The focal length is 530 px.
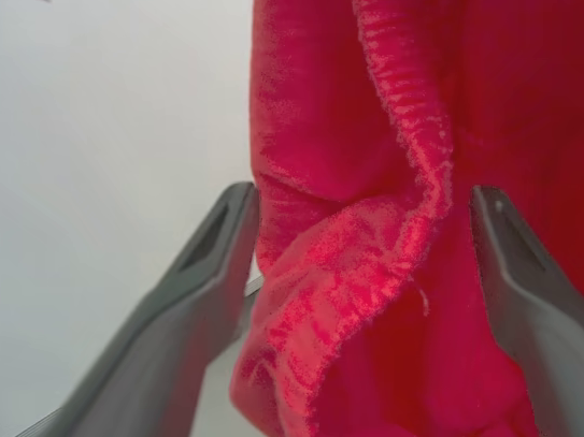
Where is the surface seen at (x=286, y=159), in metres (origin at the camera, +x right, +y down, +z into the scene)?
(-0.001, -0.015, 0.129)

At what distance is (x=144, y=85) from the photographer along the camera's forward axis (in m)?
0.478

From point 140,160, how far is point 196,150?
0.186ft

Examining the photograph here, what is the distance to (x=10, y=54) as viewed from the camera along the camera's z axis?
40.5 cm

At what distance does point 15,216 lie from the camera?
0.473 metres

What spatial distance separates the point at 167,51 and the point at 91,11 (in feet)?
0.239

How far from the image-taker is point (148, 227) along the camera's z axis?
55.8 centimetres

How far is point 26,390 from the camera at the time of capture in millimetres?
570

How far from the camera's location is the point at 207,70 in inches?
19.87

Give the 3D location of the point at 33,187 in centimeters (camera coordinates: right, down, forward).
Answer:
(-21.8, -2.8, 47.0)

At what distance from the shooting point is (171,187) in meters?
0.549

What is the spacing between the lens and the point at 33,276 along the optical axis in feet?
1.681

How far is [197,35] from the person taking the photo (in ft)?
1.582

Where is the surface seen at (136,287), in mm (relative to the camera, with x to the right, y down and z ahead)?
(-163, 71, 587)
